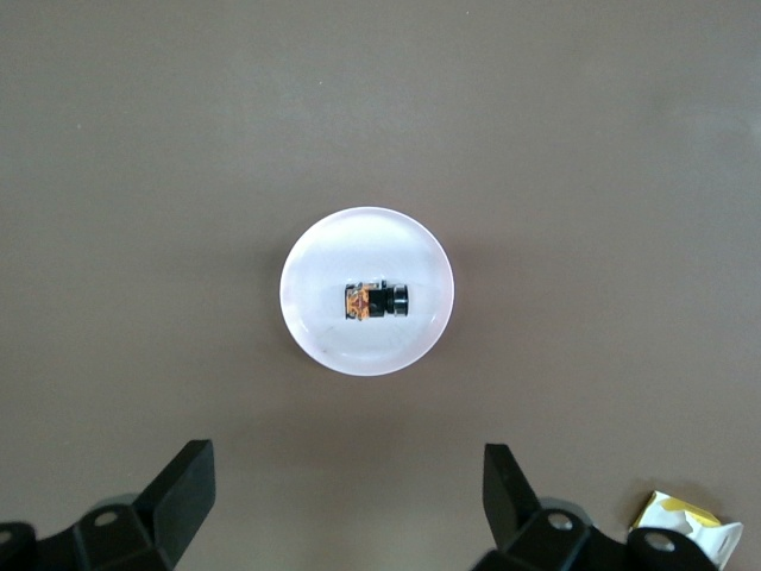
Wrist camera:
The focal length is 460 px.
The axial distance from the jaws to the plate at (371,246) is 0.337 m.
Relative to the jaws, the side-to-side position of the plate at (371,246) is 0.001 m to the right.
